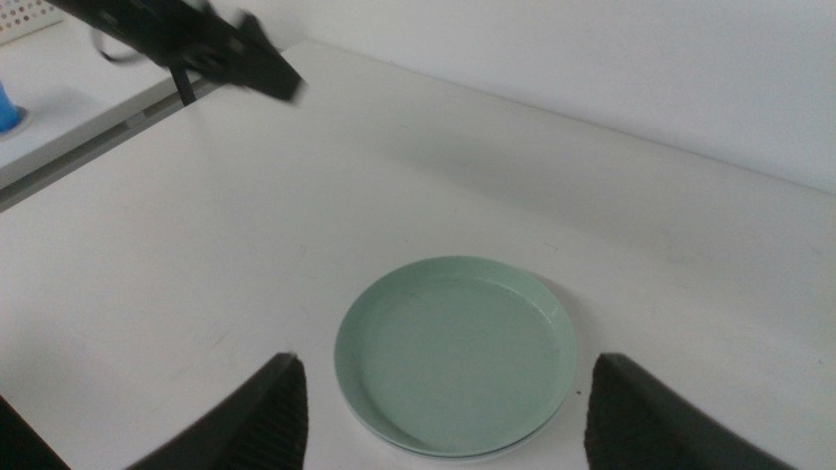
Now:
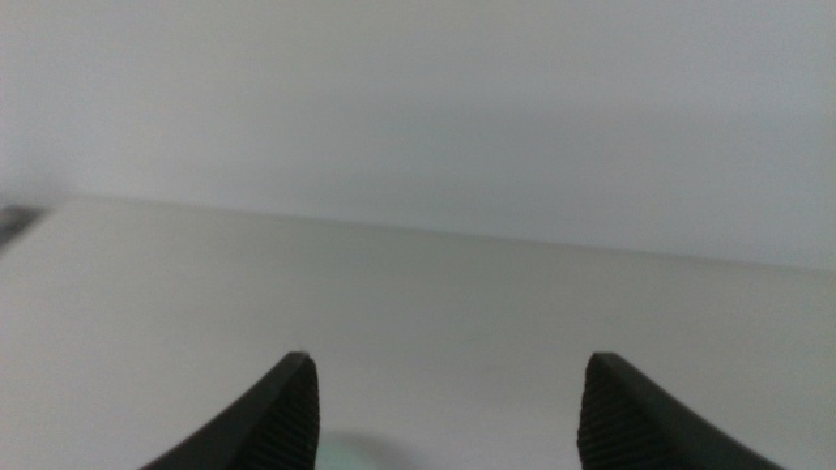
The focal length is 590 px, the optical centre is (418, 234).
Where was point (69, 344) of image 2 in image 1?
[313, 140]
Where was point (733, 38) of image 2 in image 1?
out of view
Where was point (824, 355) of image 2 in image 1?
out of view
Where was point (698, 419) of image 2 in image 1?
on the gripper
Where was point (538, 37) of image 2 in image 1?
out of view
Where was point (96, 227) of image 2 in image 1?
[347, 57]
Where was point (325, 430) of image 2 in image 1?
[516, 259]
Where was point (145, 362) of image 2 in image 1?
[371, 167]
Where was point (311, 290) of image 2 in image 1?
[526, 146]
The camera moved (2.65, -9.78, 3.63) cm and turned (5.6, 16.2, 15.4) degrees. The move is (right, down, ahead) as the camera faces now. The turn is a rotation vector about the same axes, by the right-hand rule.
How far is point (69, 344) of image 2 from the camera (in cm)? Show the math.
In image 1: (313, 140)
Lens distortion: small
Without the rotation = (313, 140) rotated by (-5.6, -16.2, -15.4) degrees = (114, 249)
Parallax in y = 249 − 344 = -95 px
Pixels from centre = 249 − 234 = 15 px
Depth = (focal length × move down − pixels from centre × move ahead) / parallax = (590 × (-9.78) − 15 × 3.63) / (-95) = (-5770.2 − 54.45) / (-95) = -5824.65 / (-95) = 61.3 cm
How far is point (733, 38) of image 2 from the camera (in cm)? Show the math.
In image 1: out of view, so can't triangulate
Depth ≈ 49.9 cm
